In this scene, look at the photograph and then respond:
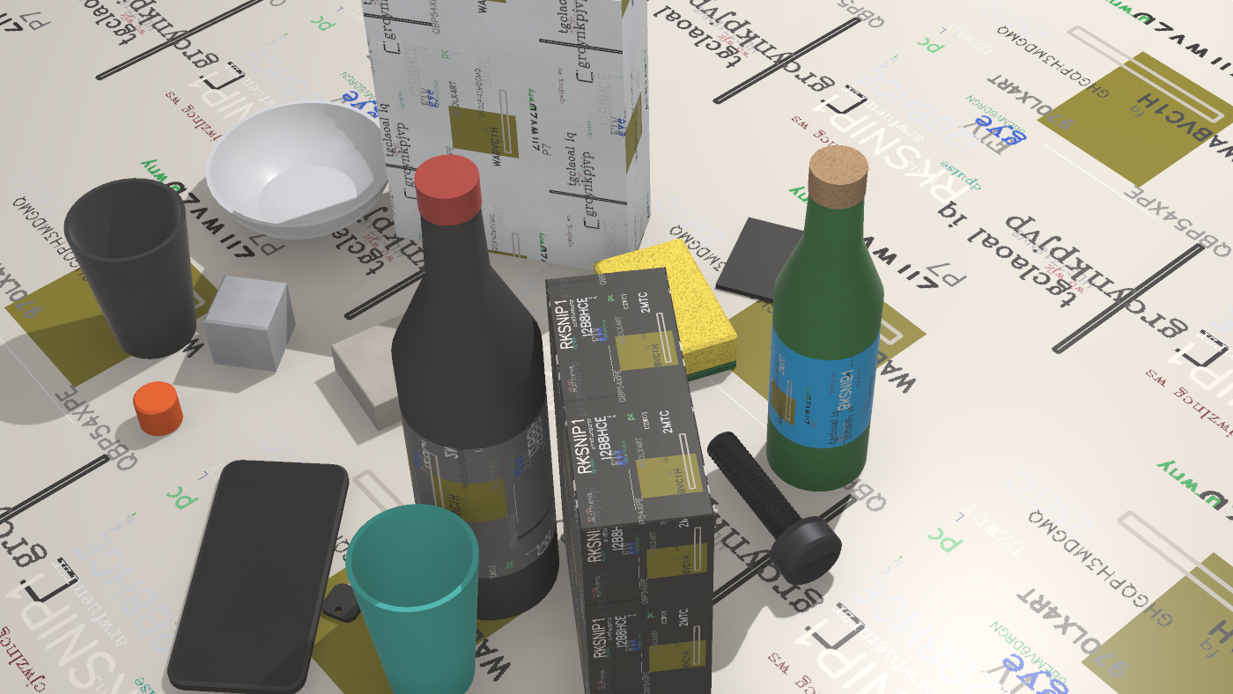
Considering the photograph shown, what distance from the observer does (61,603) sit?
1124 mm

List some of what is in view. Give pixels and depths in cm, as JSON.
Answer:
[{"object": "bottle", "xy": [825, 334], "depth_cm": 106.5}, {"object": "phone", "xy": [260, 579], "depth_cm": 112.2}]

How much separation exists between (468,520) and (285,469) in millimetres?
179

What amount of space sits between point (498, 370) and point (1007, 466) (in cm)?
35.9

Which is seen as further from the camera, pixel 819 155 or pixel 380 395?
pixel 380 395

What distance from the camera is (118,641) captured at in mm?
1105

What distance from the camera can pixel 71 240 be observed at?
1.183 meters

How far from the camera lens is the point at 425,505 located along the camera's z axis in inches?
40.62

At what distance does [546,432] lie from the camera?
1.036m

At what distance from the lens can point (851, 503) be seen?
1.158 metres

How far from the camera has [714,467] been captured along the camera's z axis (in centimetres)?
117.9

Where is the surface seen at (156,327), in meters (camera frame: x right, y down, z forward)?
(-0.284, -0.012, 1.225)

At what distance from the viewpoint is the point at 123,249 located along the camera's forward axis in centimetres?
124.6

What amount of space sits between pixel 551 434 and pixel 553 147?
177 mm

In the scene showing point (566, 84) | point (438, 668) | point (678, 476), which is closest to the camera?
point (678, 476)

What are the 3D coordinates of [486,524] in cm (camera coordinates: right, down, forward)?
(-6.8, 9.3, 104.4)

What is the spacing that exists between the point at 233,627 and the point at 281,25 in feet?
1.781

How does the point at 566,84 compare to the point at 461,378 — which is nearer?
the point at 461,378
